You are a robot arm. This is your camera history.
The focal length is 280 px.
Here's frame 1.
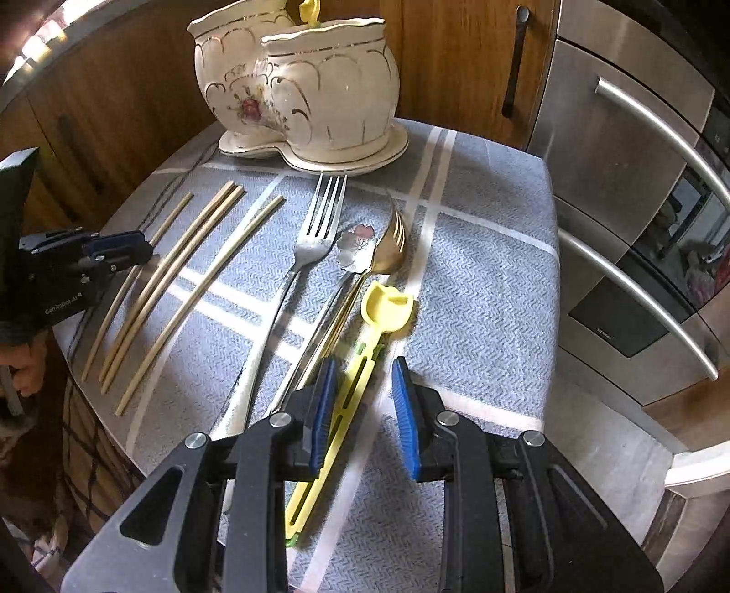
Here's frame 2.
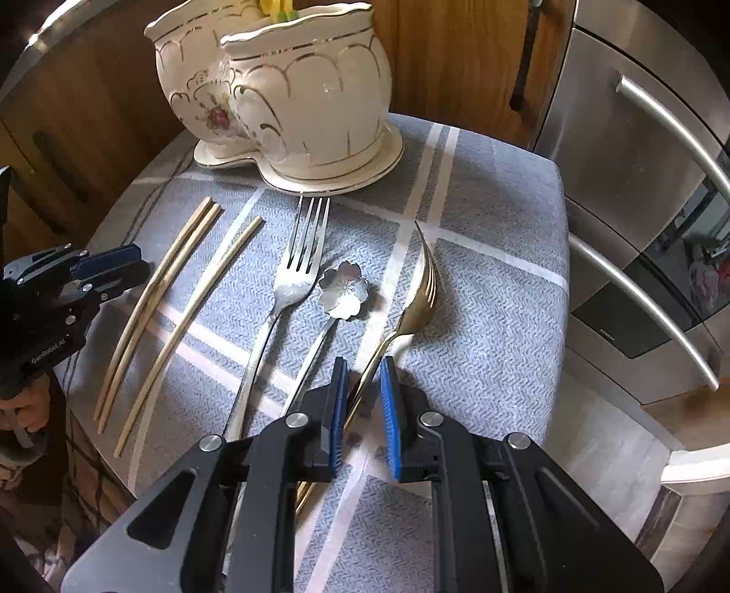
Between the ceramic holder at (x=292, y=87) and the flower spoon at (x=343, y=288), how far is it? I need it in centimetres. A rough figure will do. around 10cm
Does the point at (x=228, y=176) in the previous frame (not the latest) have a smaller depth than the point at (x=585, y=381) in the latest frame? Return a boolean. true
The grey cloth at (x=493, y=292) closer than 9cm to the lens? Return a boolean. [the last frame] false
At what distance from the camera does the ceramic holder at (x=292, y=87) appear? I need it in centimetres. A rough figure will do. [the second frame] around 10cm
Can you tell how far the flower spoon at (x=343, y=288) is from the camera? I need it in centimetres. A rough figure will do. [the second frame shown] around 14cm
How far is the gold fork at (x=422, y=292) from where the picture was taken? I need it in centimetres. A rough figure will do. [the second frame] around 14cm
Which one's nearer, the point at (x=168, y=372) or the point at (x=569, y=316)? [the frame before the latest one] the point at (x=168, y=372)
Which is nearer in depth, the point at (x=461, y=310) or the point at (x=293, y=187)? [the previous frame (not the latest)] the point at (x=461, y=310)
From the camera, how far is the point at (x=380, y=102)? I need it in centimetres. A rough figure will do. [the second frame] around 12cm
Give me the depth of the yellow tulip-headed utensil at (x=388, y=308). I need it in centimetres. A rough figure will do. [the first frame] around 14cm
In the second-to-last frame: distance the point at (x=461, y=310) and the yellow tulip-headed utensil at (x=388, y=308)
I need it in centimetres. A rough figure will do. around 4cm
